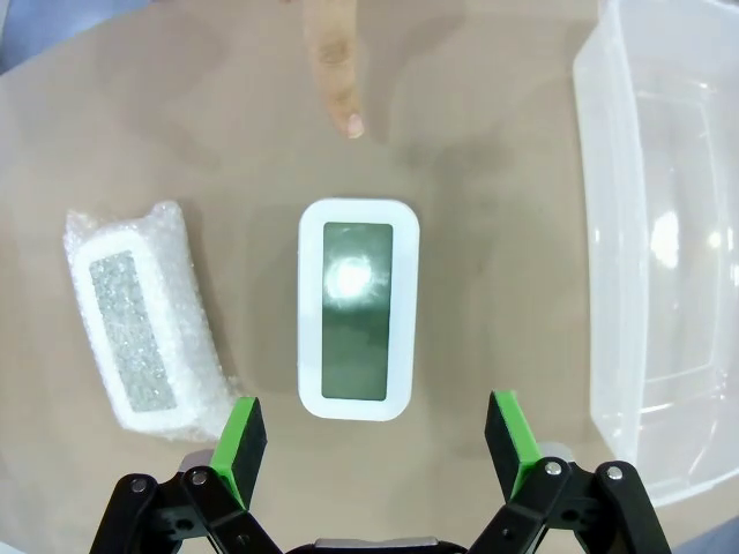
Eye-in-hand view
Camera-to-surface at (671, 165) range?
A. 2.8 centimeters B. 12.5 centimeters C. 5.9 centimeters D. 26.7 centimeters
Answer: D. 26.7 centimeters
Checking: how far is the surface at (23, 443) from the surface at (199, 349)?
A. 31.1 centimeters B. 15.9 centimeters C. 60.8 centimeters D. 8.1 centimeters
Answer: A. 31.1 centimeters
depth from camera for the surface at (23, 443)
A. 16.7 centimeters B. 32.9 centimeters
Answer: B. 32.9 centimeters
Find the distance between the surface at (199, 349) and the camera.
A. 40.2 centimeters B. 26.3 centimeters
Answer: B. 26.3 centimeters
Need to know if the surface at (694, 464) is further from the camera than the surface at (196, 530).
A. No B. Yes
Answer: B. Yes
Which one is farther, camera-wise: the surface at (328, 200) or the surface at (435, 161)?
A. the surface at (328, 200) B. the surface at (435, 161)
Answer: B. the surface at (435, 161)
